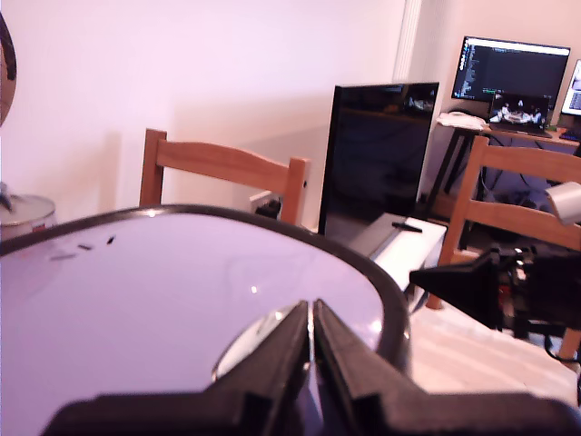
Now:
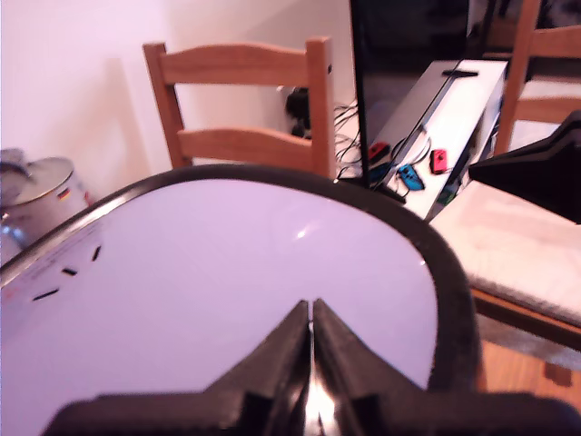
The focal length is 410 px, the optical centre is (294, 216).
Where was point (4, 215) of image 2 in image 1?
out of view
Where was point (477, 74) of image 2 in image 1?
[422, 231]
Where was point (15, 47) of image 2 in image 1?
[36, 99]
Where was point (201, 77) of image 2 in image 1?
[192, 166]
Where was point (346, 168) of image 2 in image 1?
hidden
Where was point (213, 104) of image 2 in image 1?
[190, 196]
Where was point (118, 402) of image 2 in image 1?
on the gripper
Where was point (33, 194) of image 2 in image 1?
[8, 220]
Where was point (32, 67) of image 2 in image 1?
[43, 119]
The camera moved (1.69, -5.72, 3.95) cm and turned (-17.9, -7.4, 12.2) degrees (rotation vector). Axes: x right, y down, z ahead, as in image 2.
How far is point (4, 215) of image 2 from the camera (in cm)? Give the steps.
Match in image 1: out of view, so can't triangulate
Depth by eye: about 41.9 cm
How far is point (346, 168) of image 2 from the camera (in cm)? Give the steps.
Match in image 1: hidden, so can't triangulate
Depth by eye: about 90.2 cm
